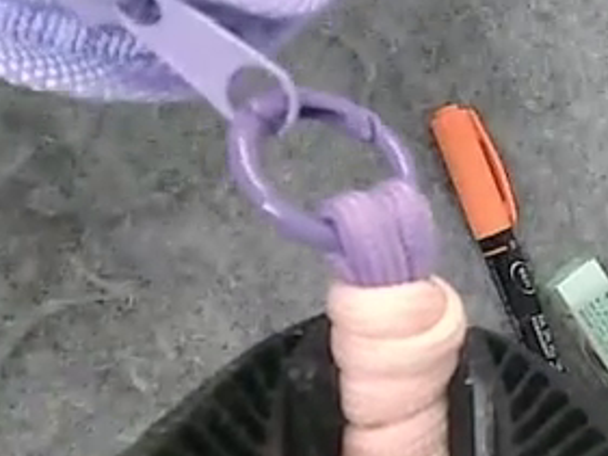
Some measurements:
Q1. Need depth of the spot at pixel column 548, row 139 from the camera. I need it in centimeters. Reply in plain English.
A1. The distance between the lens and the spot at pixel column 548, row 139 is 30.5 centimeters.

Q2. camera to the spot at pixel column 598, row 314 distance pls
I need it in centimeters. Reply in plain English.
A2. The spot at pixel column 598, row 314 lies at roughly 28.5 centimeters from the camera.

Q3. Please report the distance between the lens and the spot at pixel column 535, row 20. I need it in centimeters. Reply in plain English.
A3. The spot at pixel column 535, row 20 has a depth from the camera of 30.8 centimeters.

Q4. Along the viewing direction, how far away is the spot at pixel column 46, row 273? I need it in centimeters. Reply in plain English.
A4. In camera coordinates, the spot at pixel column 46, row 273 has a depth of 27.8 centimeters.

